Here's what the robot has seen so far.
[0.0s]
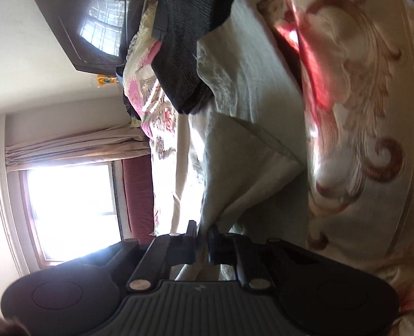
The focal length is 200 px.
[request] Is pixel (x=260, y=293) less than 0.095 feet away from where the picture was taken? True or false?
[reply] false
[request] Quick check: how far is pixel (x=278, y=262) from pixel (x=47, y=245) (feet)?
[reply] 10.5 feet
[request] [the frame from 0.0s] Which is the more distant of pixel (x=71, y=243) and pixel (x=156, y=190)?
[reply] pixel (x=71, y=243)
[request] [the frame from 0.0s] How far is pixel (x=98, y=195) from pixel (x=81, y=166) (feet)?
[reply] 1.4 feet
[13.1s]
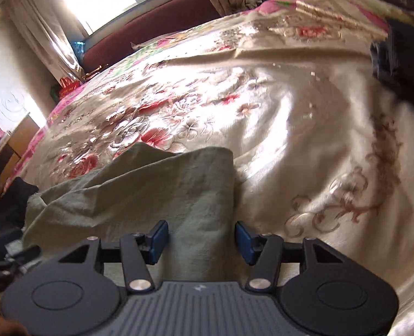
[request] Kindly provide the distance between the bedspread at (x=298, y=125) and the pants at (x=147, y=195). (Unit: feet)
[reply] 0.6 feet
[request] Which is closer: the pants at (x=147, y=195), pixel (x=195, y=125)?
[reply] the pants at (x=147, y=195)
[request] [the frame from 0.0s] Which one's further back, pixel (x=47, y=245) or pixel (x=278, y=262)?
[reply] pixel (x=47, y=245)
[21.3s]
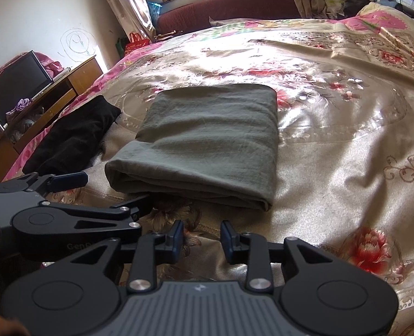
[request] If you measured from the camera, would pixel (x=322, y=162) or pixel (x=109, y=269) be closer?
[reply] pixel (x=109, y=269)
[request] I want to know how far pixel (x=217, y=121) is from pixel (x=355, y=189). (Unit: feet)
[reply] 0.6 feet
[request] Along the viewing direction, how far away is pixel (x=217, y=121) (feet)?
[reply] 0.8 feet
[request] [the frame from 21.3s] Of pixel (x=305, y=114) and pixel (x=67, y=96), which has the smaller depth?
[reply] pixel (x=305, y=114)
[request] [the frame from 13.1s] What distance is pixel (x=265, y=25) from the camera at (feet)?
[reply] 1.8 feet
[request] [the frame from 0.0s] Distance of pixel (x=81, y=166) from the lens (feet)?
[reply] 7.4 feet
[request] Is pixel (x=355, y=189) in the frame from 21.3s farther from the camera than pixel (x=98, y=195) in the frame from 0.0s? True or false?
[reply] false
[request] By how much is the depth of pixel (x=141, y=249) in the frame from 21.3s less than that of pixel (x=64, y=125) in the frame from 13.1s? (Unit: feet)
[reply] 1.8 feet
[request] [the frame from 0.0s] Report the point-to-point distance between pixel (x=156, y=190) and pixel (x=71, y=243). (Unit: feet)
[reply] 7.0 feet
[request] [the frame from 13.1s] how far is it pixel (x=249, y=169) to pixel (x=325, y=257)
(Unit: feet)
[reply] 0.5 feet
